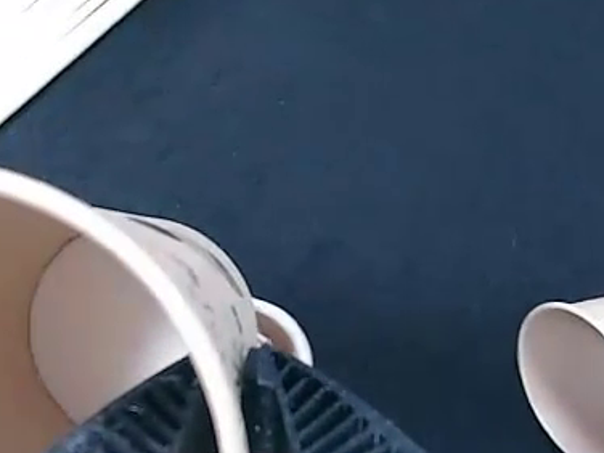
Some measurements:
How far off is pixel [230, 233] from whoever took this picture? About 0.351 m
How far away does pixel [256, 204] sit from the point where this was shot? About 0.356 m
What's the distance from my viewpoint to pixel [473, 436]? About 0.341 m
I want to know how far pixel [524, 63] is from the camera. About 0.389 m
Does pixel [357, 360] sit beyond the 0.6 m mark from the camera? No
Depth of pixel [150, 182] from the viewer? About 0.352 m
